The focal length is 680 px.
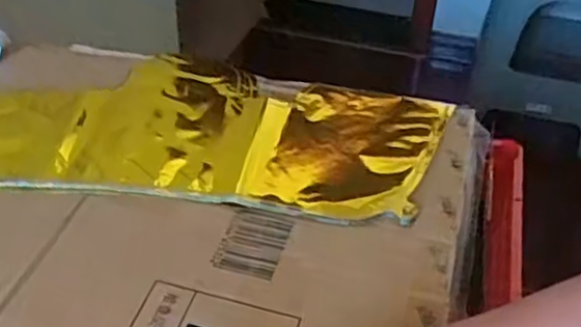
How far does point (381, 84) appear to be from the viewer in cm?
230.1

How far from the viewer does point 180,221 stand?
44.3 cm

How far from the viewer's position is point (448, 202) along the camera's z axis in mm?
472

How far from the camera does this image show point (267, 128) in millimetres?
550

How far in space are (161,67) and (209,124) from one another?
0.238 ft

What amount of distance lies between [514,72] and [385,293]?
166.1 centimetres

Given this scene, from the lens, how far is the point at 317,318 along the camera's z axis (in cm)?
38.6

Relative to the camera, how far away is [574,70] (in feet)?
6.262

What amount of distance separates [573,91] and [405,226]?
5.464 feet

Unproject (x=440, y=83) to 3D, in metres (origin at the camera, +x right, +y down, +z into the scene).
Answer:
(0.420, -0.223, 1.935)

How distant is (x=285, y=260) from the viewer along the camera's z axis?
42.3cm

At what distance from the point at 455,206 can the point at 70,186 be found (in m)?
0.266

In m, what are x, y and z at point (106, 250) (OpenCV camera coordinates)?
(-0.115, 0.055, 0.418)

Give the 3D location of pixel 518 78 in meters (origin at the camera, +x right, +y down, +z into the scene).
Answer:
(0.636, -0.236, 1.936)

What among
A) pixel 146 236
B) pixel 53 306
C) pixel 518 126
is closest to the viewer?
pixel 53 306

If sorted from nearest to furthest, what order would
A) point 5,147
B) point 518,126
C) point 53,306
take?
point 53,306 → point 5,147 → point 518,126

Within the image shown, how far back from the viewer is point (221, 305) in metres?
0.390

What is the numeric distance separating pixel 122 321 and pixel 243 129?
0.710 feet

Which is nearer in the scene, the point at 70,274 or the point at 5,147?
the point at 70,274

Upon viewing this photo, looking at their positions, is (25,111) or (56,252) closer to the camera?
(56,252)

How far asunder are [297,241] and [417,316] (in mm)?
89

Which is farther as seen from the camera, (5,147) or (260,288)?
(5,147)

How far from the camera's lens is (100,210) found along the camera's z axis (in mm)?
445
